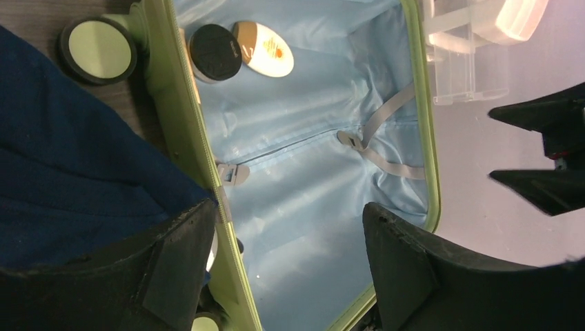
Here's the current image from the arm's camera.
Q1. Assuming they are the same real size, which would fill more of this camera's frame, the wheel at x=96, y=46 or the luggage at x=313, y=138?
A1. The wheel

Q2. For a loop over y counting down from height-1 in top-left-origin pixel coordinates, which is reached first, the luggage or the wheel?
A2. The luggage

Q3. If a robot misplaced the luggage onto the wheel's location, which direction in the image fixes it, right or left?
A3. Right

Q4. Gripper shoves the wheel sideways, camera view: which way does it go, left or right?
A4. Left

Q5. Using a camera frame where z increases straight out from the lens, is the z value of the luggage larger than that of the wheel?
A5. Yes

